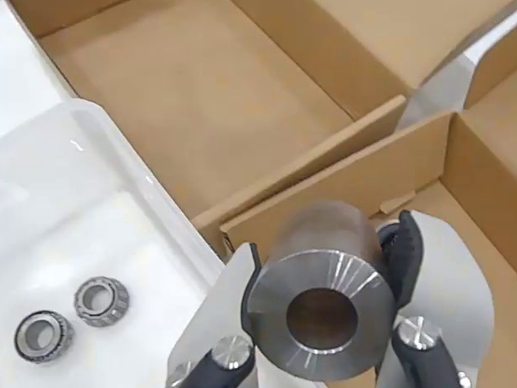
A vertical line starts at the photo's centre and slides sideways. To reach a side edge without ever crossing the dark bearing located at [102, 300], which way should it slide, left or right? Answer in JSON.
Answer:
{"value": "right"}
One statement says the dark bearing is right of the image centre; another says it is left. Which should be rejected, the first or the second? Answer in JSON.
Answer:
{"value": "the first"}
